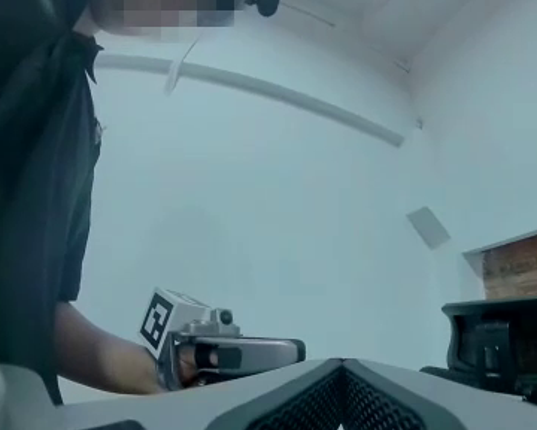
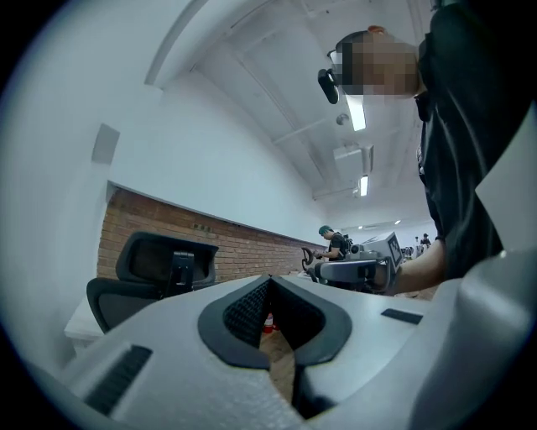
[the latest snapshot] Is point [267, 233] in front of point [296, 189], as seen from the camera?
yep
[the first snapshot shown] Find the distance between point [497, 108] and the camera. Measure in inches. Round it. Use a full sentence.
The distance from the camera to point [497, 108] is 29 inches.
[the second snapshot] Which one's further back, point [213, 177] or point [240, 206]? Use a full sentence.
Between point [213, 177] and point [240, 206], the more distant from the lens is point [240, 206].
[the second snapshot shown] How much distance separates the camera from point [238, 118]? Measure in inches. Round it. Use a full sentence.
The estimated depth of point [238, 118] from the camera is 61 inches.
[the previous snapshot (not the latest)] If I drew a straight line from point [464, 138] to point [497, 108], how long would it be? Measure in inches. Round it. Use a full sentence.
The real-world distance between point [464, 138] and point [497, 108] is approximately 10 inches.
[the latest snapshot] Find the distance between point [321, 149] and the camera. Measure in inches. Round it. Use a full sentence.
Relative to the camera, point [321, 149] sits at a depth of 99 inches.
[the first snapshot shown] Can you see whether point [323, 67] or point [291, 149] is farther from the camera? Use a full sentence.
Comparing point [323, 67] with point [291, 149], the object at greater depth is point [323, 67].
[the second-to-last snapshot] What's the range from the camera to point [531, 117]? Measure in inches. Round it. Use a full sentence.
From the lens, point [531, 117] is about 21 inches away.
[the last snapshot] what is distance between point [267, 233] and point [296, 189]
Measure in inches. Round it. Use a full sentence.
The 3D distance between point [267, 233] and point [296, 189] comes to 52 inches.
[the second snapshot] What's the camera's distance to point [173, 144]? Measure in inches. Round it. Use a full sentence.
The scene depth at point [173, 144] is 33 inches.
